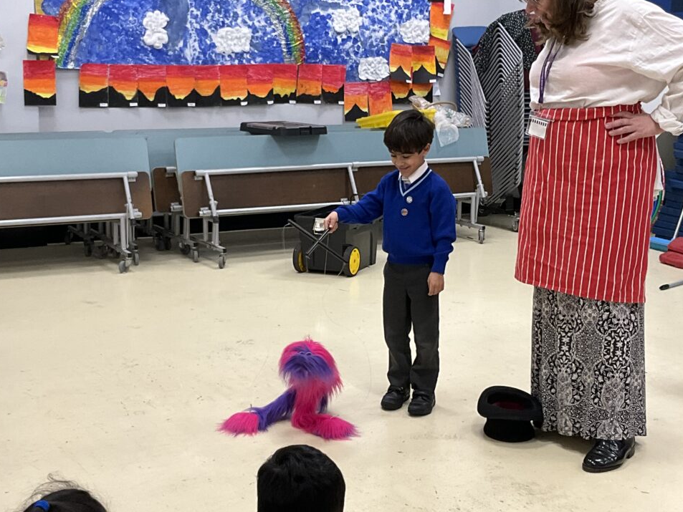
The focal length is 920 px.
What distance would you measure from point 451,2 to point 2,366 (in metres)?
5.60

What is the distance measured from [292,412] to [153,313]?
1.62 metres

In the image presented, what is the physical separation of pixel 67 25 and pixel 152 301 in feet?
8.60

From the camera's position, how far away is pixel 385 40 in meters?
7.81

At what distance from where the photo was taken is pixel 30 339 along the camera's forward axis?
421cm

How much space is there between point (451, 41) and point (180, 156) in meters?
3.26

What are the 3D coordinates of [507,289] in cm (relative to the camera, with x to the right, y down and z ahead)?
(96, 20, 534)

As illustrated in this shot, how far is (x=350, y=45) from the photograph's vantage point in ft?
25.2

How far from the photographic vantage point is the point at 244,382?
3.69m

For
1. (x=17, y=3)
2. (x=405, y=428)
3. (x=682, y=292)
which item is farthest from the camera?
(x=17, y=3)

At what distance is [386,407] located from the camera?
3401mm

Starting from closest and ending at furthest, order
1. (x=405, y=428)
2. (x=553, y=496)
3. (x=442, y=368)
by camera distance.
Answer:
(x=553, y=496)
(x=405, y=428)
(x=442, y=368)

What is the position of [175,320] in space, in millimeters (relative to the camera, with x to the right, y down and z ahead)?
(-824, 321, 4574)

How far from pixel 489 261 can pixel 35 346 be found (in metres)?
3.18

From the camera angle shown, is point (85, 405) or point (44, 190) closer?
point (85, 405)

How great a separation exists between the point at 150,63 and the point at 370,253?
2333 mm

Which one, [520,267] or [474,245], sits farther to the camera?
[474,245]

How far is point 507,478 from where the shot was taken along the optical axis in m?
2.82

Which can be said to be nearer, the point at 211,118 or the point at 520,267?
the point at 520,267

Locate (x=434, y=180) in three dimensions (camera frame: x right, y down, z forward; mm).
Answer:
(327, -264, 3234)

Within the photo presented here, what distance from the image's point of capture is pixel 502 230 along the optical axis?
24.7 feet

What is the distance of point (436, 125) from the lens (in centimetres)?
685

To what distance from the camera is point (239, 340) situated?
167 inches
